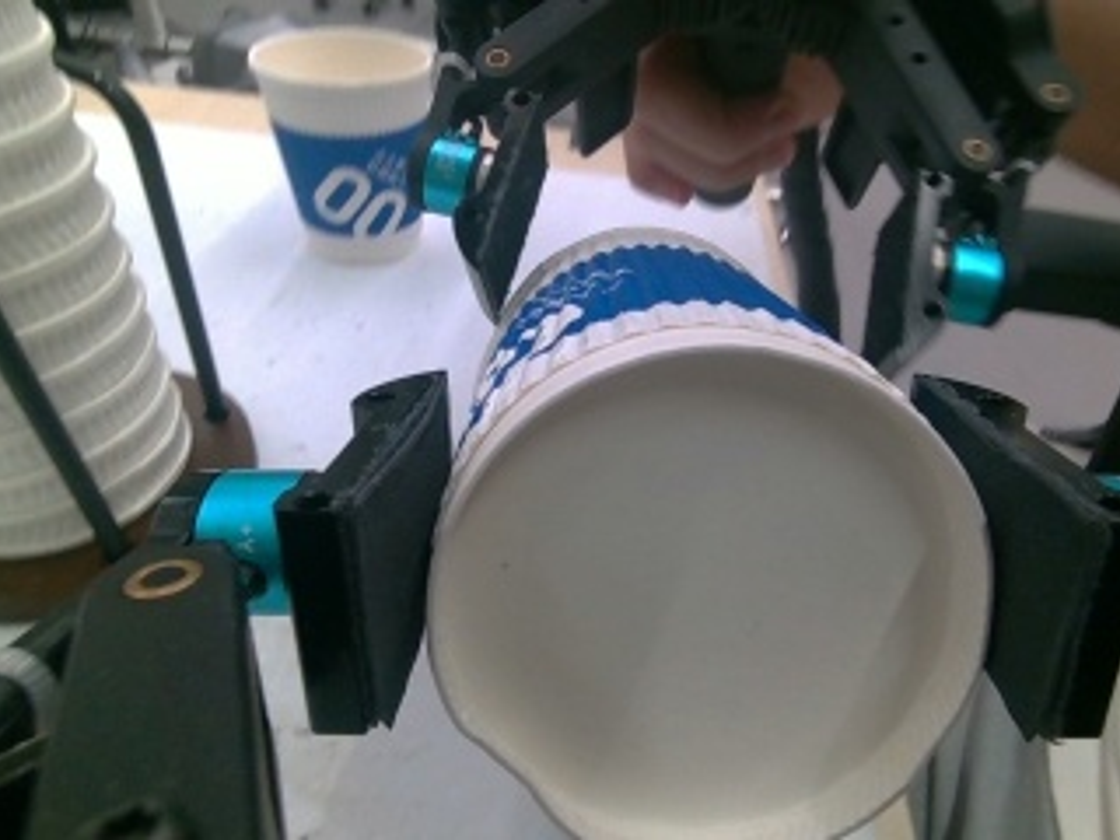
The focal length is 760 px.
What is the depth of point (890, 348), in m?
0.150
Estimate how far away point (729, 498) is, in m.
0.074
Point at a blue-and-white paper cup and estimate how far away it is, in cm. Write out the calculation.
Pixel: (708, 586)
Edge pixels: (526, 778), (851, 357)
Size in the image = sqrt((851 - 526)**2 + (778 - 357)**2) = 532 px
Real size ~ 5.6 cm
Distance = focal length * real size / size in the image = 760 * 5.6 / 532 = 8.0 cm
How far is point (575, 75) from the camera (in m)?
0.160
